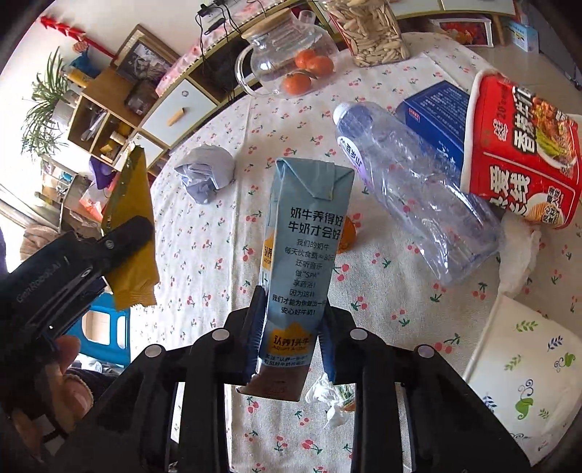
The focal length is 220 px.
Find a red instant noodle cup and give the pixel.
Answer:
[520, 153]

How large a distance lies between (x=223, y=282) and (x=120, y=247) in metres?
0.143

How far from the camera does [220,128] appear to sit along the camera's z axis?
38.0 centimetres

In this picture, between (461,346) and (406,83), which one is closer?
(461,346)

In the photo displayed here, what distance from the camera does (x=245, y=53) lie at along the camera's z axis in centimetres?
22.2

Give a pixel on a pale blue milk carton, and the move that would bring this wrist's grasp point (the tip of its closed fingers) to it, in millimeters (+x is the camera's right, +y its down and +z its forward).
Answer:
(306,240), offset (5, -35, -43)

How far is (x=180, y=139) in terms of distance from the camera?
94.5 centimetres

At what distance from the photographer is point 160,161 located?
3.721 feet

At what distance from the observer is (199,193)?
0.288m

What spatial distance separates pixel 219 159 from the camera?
26.4cm

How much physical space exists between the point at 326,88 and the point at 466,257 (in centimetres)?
28.5

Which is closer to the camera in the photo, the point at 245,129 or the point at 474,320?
the point at 474,320

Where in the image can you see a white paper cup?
(524, 382)

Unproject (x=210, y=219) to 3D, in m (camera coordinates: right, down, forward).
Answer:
(-0.110, -0.025, 0.290)

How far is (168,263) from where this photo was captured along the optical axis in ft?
1.049

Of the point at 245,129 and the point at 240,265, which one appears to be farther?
the point at 245,129

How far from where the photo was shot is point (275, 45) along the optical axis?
0.223 meters

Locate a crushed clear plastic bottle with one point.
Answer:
(411, 182)

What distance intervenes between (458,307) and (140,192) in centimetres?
22.5

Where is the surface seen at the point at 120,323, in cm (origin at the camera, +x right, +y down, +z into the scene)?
(-95.4, 47.9, 91.7)

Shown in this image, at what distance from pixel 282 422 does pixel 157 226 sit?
1.313 feet

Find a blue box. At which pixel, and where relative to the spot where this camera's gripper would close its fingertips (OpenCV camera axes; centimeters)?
[437, 113], offset (11.1, -13.2, -0.3)

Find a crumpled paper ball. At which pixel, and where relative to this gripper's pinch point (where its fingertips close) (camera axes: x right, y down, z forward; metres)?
[207,171], offset (-0.102, -0.116, 0.122)
